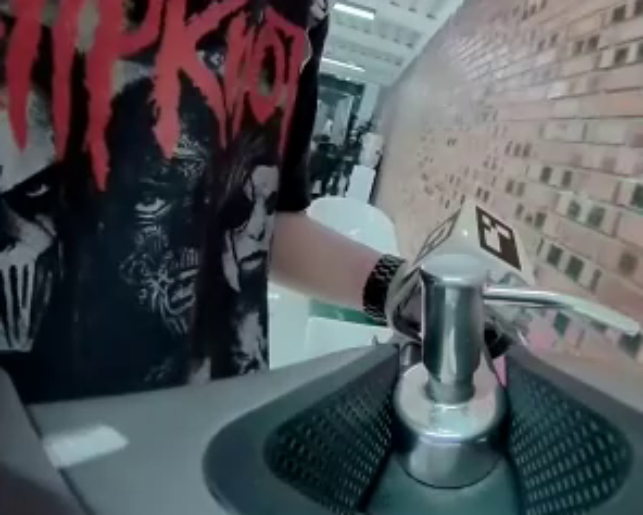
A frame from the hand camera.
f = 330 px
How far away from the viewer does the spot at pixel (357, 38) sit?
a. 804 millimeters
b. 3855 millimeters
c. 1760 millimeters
b
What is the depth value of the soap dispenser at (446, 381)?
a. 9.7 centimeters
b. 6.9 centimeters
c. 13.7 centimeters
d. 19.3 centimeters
a
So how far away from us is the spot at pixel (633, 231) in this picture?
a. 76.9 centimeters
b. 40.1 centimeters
b
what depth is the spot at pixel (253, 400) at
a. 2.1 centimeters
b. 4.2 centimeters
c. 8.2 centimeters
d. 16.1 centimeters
c
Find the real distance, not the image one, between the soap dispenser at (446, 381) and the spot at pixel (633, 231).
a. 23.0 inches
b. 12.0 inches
a
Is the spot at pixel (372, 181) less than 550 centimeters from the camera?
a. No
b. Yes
b
